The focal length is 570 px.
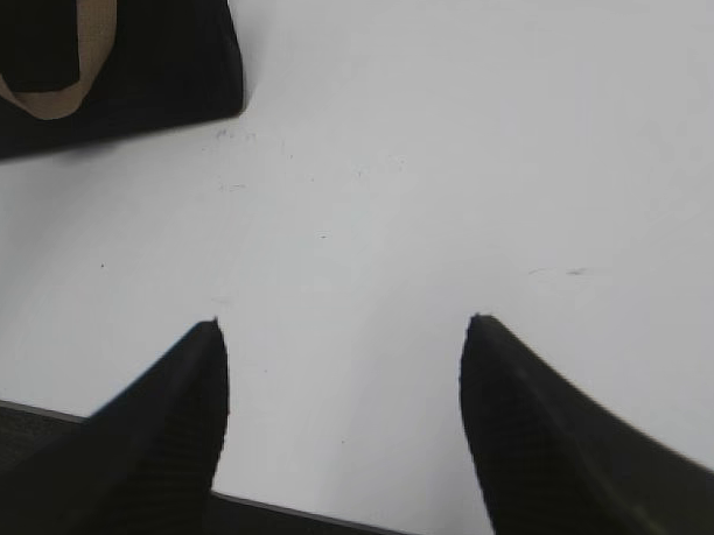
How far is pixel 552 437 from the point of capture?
79 mm

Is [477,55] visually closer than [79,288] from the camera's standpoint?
No

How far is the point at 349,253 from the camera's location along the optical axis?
39.7 cm

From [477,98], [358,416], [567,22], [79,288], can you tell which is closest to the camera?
[358,416]

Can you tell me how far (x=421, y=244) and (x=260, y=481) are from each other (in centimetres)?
18.6

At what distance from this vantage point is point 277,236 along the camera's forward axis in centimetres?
40.4

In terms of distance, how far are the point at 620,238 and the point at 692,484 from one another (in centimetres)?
37.4

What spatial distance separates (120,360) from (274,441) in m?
0.109

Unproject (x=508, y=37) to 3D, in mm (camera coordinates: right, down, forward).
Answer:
(141, -215, 530)

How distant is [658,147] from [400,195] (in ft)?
0.700

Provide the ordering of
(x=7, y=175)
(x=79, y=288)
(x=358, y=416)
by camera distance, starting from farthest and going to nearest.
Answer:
1. (x=7, y=175)
2. (x=79, y=288)
3. (x=358, y=416)

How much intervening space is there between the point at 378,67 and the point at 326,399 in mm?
308

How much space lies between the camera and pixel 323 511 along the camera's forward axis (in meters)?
0.309

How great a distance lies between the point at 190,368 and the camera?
0.095 m

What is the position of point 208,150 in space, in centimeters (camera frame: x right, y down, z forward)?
(-11.7, -9.2, 44.8)

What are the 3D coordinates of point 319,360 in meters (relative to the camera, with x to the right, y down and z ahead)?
(-0.023, 0.057, 0.354)

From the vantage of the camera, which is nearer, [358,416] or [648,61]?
[358,416]

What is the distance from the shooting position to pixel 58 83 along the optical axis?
40.5 cm

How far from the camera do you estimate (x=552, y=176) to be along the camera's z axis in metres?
0.438

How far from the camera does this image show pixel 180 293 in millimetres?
378

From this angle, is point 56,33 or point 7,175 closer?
point 56,33

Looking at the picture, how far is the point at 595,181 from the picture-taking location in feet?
1.434

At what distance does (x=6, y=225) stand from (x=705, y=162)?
524 mm
